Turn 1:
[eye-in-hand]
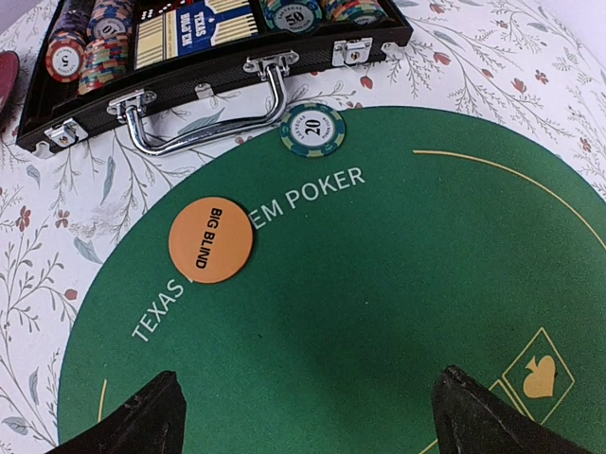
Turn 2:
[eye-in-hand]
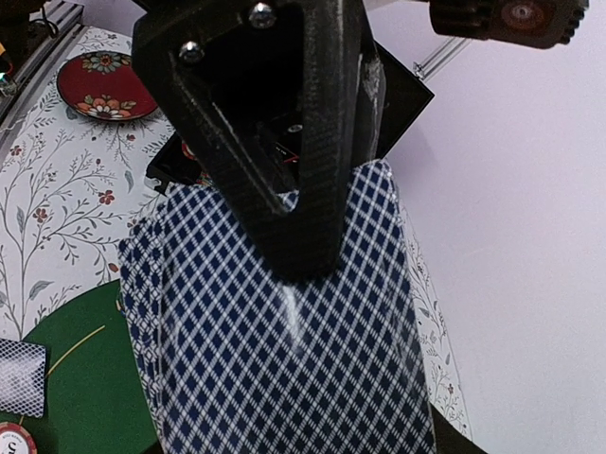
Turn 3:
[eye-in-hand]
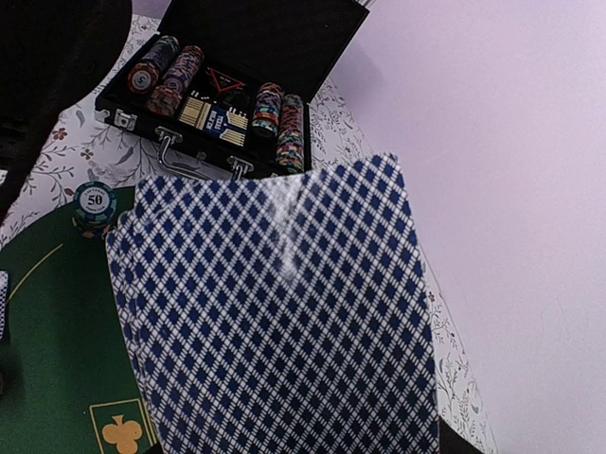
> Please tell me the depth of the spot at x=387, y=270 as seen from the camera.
It's about 2.5in away.
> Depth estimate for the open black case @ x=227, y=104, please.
Close to 17.6in.
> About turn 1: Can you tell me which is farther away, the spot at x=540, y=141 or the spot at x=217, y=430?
The spot at x=540, y=141 sits farther back.
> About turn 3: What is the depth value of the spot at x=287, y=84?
20.5in from the camera.
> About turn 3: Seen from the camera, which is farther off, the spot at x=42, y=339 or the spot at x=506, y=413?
It's the spot at x=506, y=413.
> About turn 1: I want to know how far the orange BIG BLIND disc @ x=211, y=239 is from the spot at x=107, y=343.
Somewhere around 3.6in.
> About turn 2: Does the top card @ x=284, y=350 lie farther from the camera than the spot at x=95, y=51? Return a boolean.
false
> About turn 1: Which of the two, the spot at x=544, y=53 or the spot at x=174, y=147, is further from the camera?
The spot at x=544, y=53, it's more distant.
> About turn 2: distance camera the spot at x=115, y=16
Roughly 17.8in from the viewpoint.
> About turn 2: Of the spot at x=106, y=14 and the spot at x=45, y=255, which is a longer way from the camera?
The spot at x=106, y=14 is deeper.
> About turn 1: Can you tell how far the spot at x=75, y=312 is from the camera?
It's about 6.5in away.
